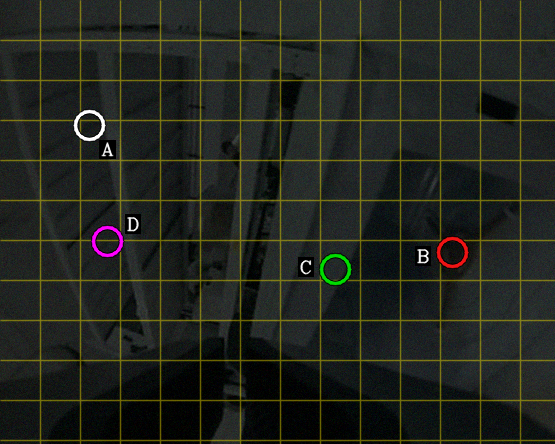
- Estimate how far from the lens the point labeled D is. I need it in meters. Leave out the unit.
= 1.52
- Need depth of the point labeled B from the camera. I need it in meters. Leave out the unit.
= 0.32
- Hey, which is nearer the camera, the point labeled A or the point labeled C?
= point labeled C
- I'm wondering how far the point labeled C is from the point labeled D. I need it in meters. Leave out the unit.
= 1.71
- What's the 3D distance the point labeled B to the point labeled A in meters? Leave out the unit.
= 1.44
